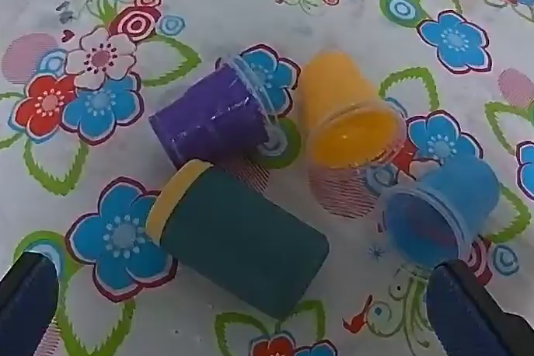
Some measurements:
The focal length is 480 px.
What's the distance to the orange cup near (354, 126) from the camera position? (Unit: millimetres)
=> Around 338 millimetres
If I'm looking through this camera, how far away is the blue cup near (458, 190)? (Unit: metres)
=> Around 0.298 metres
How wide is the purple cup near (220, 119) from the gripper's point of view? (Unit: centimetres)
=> Around 8.1 centimetres
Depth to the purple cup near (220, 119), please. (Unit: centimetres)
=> Around 33.3 centimetres
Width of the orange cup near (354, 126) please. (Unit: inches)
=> Around 2.4 inches
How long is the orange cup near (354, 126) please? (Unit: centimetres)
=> Around 9.2 centimetres
